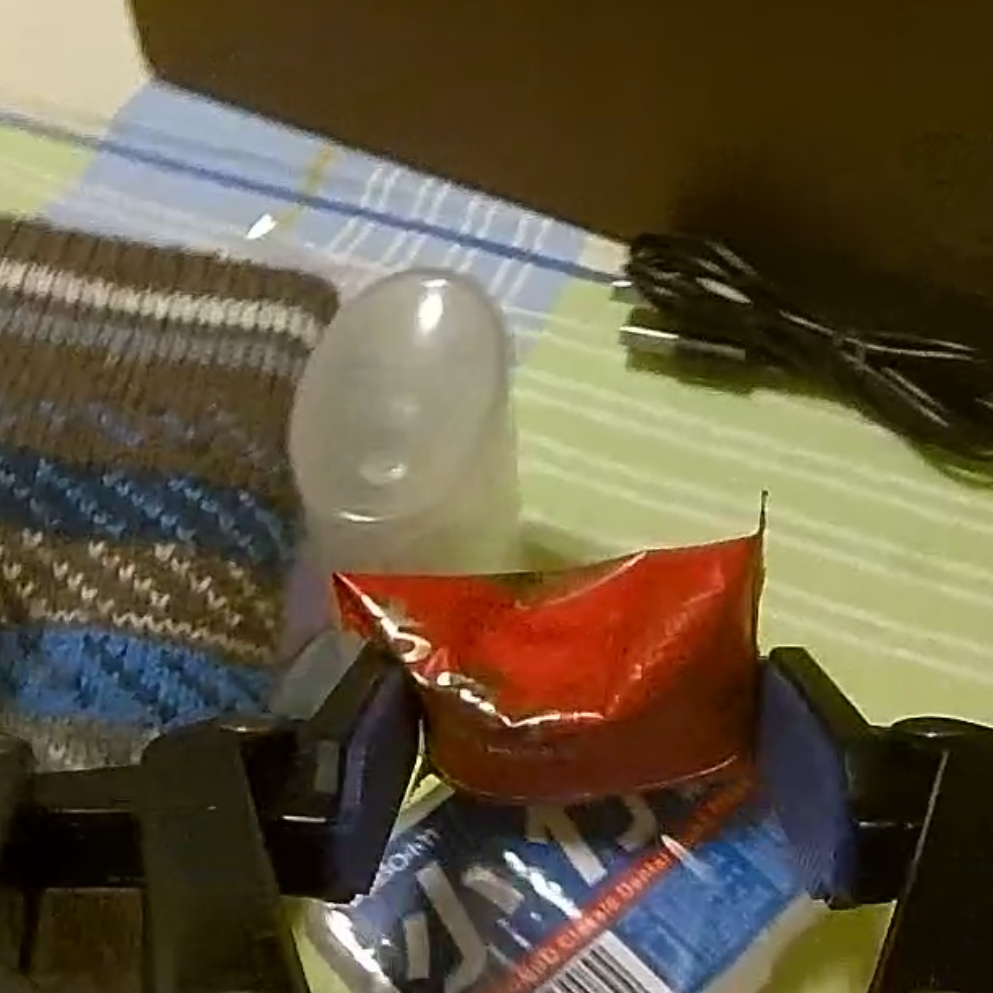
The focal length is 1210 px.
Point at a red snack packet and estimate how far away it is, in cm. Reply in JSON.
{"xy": [575, 673], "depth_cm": 13.1}
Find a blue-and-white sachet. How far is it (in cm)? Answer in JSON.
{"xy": [575, 907], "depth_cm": 16.5}
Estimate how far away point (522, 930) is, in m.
0.163
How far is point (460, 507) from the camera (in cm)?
16.6
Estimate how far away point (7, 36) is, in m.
0.357
